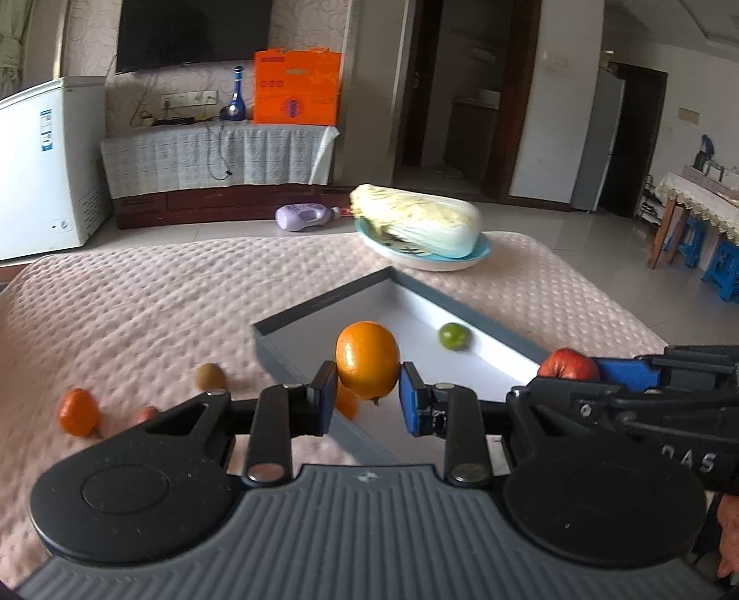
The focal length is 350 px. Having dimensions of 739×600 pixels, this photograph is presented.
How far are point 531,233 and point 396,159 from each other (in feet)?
3.522

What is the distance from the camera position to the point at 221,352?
293 mm

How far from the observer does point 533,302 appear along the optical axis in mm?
427

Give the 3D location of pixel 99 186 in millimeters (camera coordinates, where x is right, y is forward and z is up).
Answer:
(-1486, 1409, 572)

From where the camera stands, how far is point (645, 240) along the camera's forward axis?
269.3 cm

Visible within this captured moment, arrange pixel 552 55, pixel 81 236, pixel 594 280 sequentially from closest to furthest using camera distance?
pixel 81 236, pixel 594 280, pixel 552 55

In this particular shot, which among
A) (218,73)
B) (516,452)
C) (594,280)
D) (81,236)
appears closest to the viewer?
(516,452)

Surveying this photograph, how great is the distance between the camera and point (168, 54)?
4.402ft

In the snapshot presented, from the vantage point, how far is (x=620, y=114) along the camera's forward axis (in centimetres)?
240.7

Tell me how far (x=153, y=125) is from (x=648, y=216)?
4823 millimetres

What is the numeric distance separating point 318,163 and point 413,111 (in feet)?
6.563

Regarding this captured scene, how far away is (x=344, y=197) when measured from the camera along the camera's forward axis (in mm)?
2016

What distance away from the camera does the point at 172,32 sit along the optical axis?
4.145 feet

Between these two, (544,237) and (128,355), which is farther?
(544,237)

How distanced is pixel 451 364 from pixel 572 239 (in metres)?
2.473

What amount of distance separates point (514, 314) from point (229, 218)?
5.222ft

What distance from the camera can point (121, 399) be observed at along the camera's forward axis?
0.222m

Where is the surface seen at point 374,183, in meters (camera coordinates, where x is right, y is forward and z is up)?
(0.036, 2.201, 0.697)

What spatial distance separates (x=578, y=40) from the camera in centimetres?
187.0

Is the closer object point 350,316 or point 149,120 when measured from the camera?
point 350,316

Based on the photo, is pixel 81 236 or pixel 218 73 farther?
pixel 218 73

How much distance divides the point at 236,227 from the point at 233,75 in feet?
3.017

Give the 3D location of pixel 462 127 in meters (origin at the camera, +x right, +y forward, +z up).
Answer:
(0.937, 3.105, 1.629)
